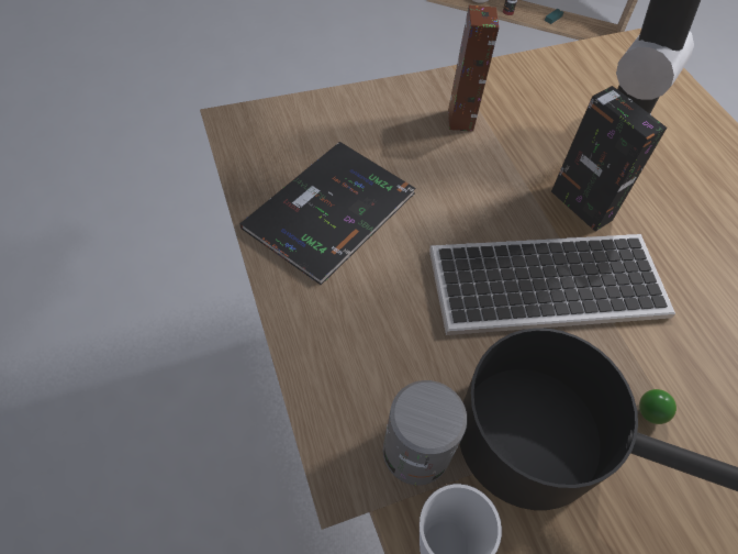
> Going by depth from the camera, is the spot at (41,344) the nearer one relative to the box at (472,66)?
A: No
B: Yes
A
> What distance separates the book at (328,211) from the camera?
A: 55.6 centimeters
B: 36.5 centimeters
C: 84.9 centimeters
C
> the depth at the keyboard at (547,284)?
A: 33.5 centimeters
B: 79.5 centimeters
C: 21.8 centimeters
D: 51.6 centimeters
B
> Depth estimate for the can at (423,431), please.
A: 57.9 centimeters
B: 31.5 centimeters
A
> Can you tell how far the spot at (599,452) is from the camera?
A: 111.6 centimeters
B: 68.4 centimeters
B
